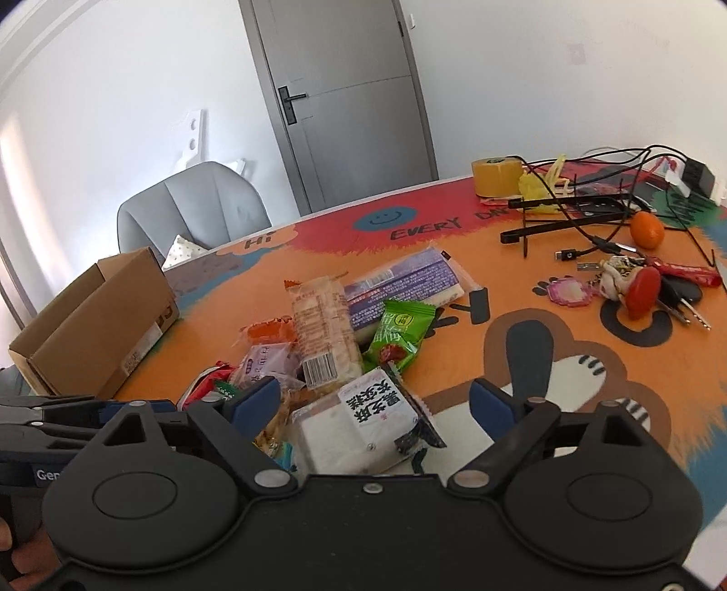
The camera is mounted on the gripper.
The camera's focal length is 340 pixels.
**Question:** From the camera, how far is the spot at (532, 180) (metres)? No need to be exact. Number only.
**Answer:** 0.40

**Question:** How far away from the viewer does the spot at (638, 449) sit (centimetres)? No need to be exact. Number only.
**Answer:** 5

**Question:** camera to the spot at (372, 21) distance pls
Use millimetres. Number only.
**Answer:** 1463

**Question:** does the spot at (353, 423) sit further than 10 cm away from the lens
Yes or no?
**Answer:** Yes

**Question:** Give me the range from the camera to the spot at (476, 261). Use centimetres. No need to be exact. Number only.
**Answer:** 34

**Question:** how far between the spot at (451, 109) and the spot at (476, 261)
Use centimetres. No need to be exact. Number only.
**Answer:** 143

